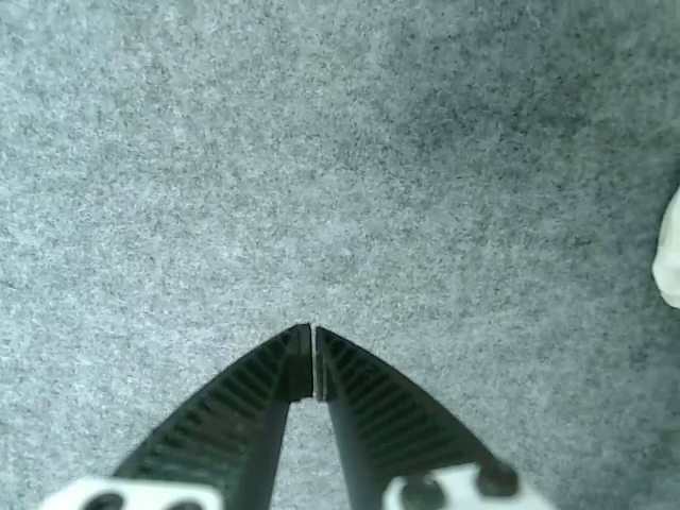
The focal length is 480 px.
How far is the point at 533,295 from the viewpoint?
0.218 meters

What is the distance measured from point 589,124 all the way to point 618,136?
0.044ft

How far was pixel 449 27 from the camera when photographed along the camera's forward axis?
188 millimetres

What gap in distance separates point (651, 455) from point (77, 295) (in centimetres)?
29.3

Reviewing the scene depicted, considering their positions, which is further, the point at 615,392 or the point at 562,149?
the point at 615,392

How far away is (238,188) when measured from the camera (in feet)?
0.693

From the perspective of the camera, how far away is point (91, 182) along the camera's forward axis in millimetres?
214

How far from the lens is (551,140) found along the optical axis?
19.8 centimetres

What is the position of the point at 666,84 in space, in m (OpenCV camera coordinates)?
(0.130, -0.068, 0.190)

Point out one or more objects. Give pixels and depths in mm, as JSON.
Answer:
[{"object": "white shirt", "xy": [669, 249], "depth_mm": 204}]

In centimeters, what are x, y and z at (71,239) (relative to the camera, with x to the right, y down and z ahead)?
(-12.3, -0.7, 22.2)

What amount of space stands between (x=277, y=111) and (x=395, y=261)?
3.27 inches

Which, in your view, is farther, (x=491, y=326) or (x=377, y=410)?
(x=491, y=326)

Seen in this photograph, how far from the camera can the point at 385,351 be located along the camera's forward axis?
230mm

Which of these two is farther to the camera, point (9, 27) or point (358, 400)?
point (9, 27)

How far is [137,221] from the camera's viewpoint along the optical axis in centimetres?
21.8

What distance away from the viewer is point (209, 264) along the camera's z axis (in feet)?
0.729

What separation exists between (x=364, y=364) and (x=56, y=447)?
0.224 meters
